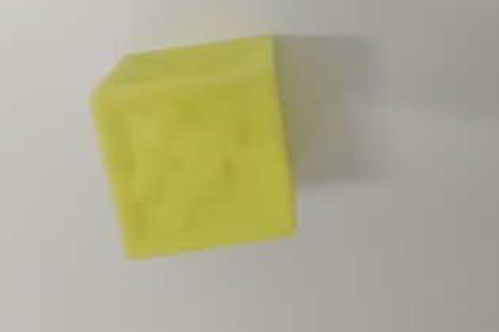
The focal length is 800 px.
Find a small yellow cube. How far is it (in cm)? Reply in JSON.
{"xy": [187, 116], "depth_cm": 23.1}
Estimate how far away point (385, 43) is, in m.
0.278
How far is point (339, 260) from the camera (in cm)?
30.2
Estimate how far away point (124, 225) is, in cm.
24.0
